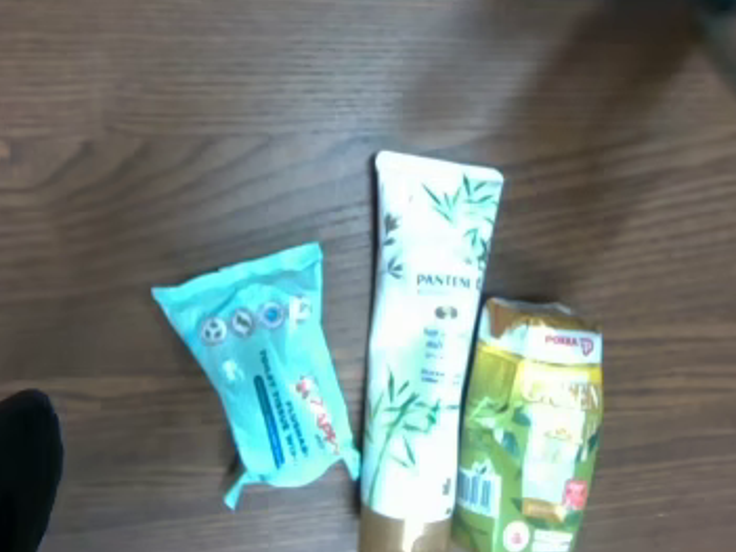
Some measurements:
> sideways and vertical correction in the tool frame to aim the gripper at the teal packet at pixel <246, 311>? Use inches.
Go 3.1 in to the left and 5.3 in down.
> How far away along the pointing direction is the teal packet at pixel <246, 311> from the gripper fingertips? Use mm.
Approximately 210 mm.
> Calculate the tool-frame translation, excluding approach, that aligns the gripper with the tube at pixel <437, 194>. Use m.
In the end effector's frame, pointing the fingers straight at the tube at pixel <437, 194> calls for a shift of 0.017 m to the right and 0.095 m down.
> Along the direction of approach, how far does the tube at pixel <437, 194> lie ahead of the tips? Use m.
0.264 m along the approach axis.
